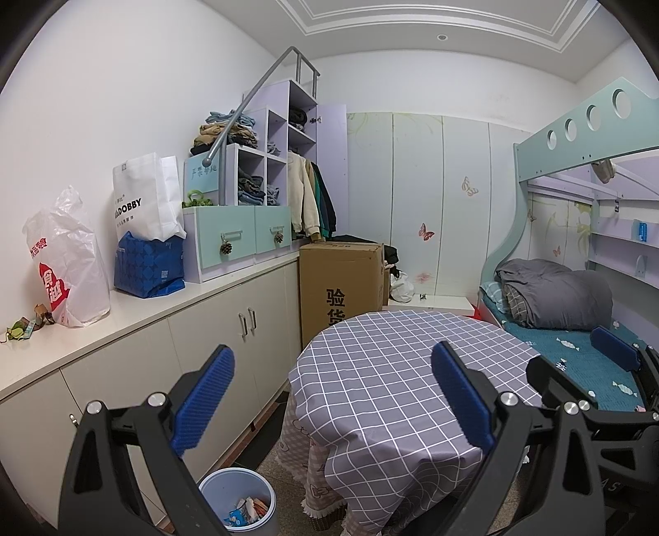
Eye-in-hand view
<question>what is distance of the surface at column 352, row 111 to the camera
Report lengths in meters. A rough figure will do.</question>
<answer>It's about 1.79 meters away.</answer>
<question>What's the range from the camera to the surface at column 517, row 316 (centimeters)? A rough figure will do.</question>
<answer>Maybe 117 centimeters.</answer>
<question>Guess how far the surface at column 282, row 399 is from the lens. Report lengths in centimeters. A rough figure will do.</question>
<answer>Roughly 133 centimeters.</answer>
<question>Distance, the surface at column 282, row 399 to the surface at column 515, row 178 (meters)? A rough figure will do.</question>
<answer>About 2.30 meters apart.</answer>
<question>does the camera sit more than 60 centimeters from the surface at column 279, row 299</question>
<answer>Yes</answer>
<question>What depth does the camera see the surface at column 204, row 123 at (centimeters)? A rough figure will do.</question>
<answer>It's about 113 centimeters away.</answer>
